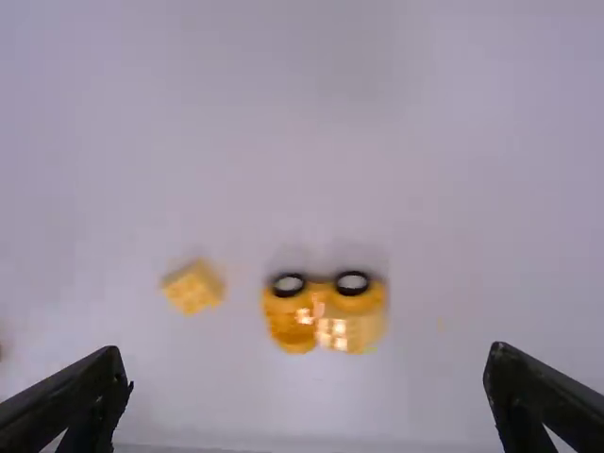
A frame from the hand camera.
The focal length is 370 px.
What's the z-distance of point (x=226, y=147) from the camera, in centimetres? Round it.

Estimated at 25 centimetres.

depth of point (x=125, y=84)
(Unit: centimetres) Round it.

Point (x=125, y=84) sits about 24 centimetres away.

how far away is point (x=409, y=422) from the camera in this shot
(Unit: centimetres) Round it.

I'd say 36 centimetres.

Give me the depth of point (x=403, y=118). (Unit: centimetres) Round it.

Looks like 23 centimetres.

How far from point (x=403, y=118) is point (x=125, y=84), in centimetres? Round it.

~18 centimetres

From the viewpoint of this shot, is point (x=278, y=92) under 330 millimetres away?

Yes.

